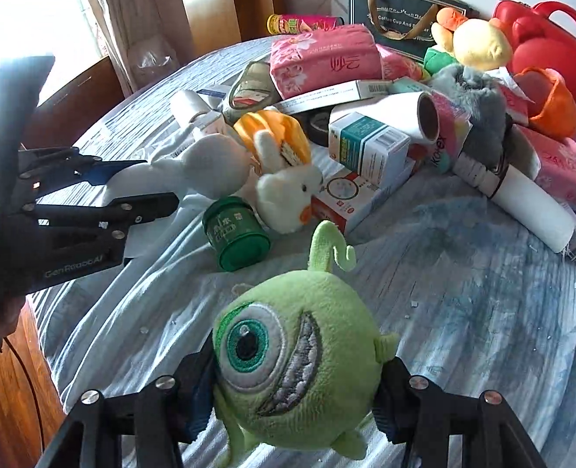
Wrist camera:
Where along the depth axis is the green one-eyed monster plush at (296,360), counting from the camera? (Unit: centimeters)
Depth: 7.2 cm.
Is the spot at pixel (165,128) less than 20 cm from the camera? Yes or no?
No
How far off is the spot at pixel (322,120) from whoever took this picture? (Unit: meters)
Looks like 0.267 m.
